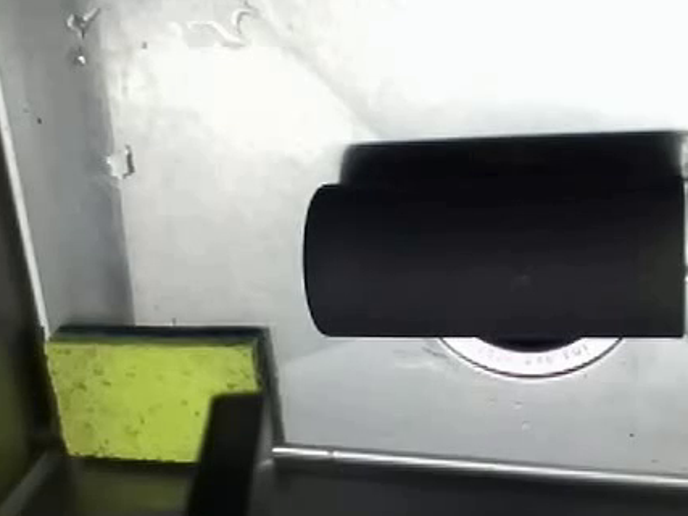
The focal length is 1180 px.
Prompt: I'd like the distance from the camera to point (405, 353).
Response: 0.624 m, roughly.

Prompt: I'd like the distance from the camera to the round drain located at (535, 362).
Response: 0.606 m, roughly.

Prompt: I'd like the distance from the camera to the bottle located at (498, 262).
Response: 0.513 m, roughly.

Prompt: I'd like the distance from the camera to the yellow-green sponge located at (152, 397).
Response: 0.661 m, roughly.

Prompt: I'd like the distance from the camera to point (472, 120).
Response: 0.555 m, roughly.

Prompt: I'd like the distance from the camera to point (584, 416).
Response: 0.613 m, roughly.

